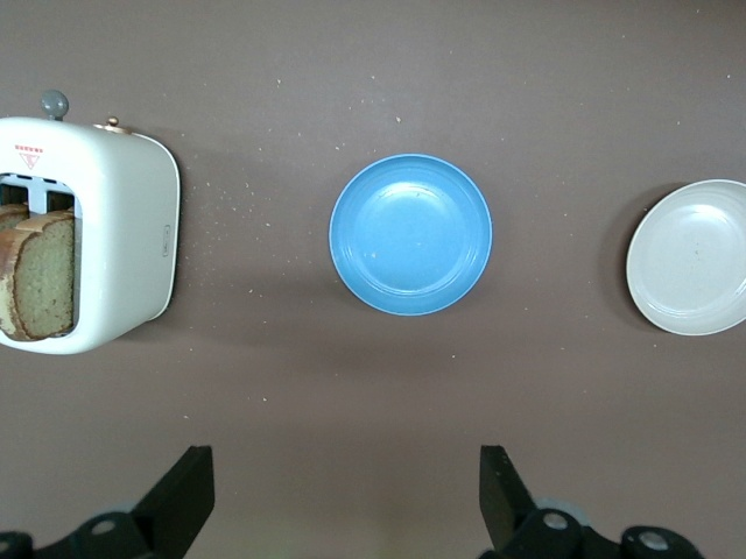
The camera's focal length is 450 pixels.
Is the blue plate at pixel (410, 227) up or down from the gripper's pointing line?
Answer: up
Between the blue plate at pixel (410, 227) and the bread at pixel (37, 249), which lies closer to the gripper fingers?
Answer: bread
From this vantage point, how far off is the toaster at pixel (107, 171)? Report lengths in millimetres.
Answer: 410
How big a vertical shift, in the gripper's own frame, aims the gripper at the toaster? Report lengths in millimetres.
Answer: up: 143
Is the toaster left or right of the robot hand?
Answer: left
